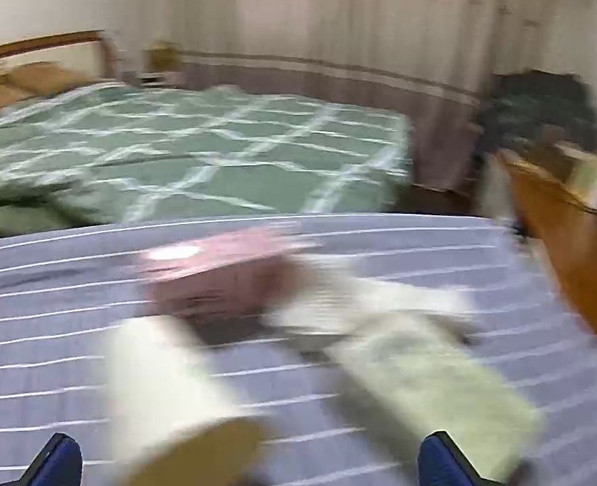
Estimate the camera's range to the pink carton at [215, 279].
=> approx. 26.5 centimetres
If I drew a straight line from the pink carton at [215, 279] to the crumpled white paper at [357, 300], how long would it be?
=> approx. 9.7 centimetres
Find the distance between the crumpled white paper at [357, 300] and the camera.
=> approx. 28.1 centimetres
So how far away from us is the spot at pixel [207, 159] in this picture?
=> approx. 112.8 centimetres
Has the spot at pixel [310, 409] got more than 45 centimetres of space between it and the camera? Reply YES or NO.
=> NO
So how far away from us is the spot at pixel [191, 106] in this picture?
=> approx. 182.1 centimetres
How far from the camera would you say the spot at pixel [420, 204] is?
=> approx. 265.7 centimetres
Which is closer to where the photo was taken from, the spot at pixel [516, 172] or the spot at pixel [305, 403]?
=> the spot at pixel [305, 403]
